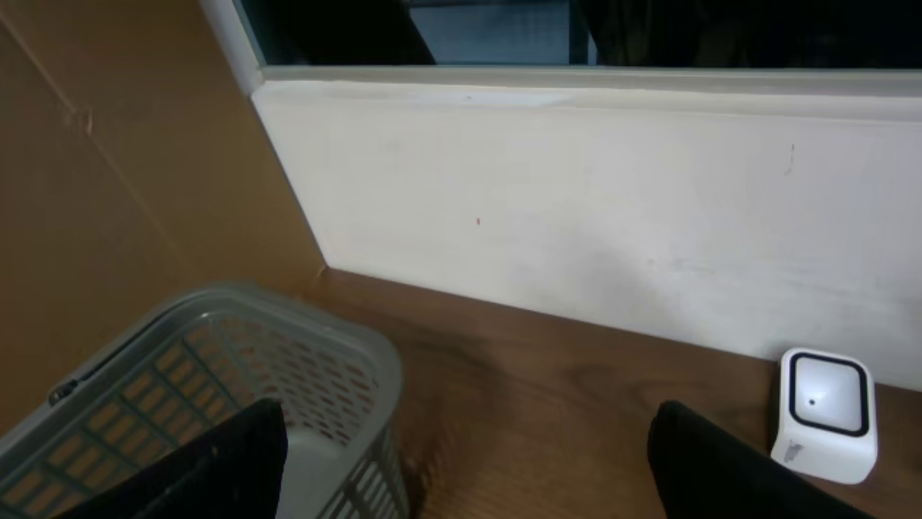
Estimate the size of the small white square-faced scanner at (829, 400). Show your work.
Real size ≈ 14.0 cm
Edges: (816, 476), (838, 354)
Apparent size = √((838 - 816)² + (476 - 354)²) = 124 px
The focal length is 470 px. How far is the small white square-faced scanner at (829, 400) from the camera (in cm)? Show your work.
Distance from the camera = focal length × real size / apparent size = 470 × 14.0 / 124 = 53.1 cm
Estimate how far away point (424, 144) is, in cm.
64.1
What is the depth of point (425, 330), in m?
0.778
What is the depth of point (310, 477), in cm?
59.9
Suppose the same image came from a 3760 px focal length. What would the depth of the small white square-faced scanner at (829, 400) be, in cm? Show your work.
Distance from the camera = focal length × real size / apparent size = 3760 × 14.0 / 124 = 424.5 cm
